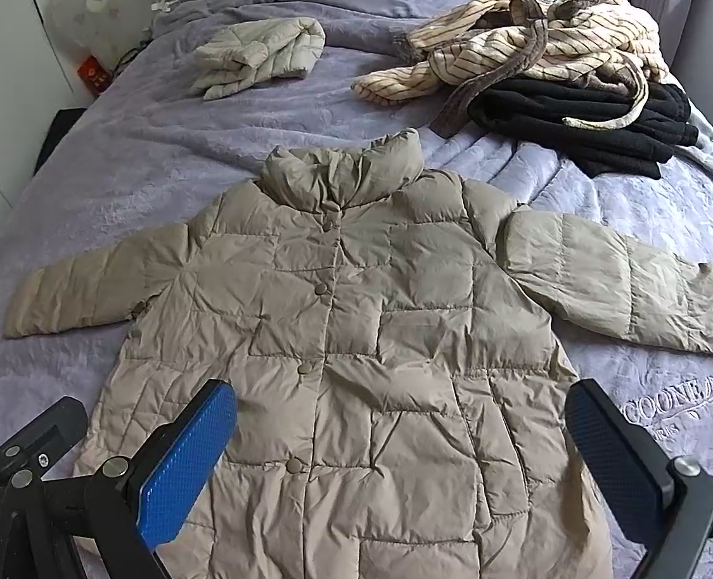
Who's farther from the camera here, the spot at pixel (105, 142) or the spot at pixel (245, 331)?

The spot at pixel (105, 142) is further.

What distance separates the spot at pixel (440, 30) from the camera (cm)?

Approximately 70.0 centimetres.

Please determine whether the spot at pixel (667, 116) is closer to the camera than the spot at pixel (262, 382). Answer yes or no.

No.

